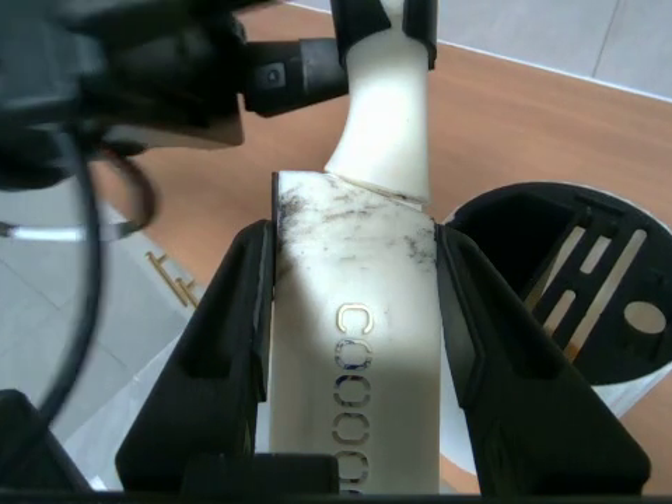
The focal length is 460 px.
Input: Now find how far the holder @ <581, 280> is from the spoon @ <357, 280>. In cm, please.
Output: 20.5 cm
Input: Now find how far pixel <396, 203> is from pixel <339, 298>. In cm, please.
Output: 3.3 cm
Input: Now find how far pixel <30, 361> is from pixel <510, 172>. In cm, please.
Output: 112.9 cm
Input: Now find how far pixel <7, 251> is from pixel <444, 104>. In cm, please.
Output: 89.7 cm
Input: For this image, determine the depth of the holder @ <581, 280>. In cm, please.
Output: 27.9 cm
